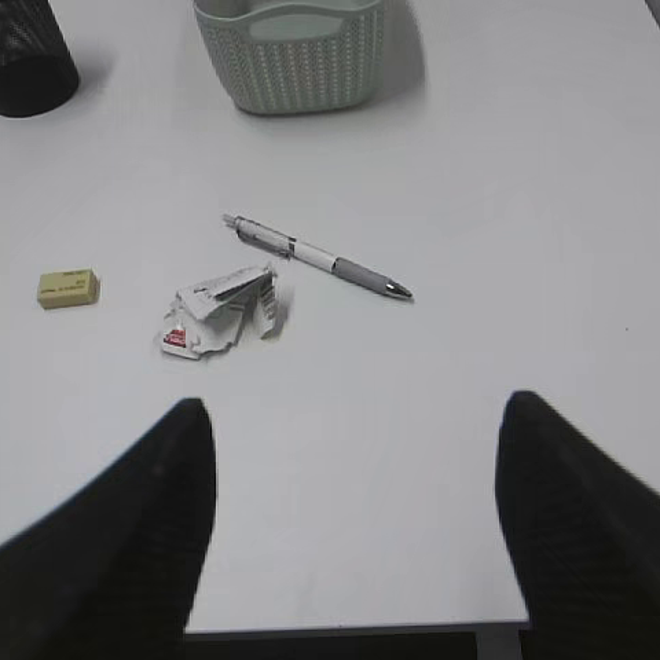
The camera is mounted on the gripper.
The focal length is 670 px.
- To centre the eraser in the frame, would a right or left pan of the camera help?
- Left
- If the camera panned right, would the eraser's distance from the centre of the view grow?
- Yes
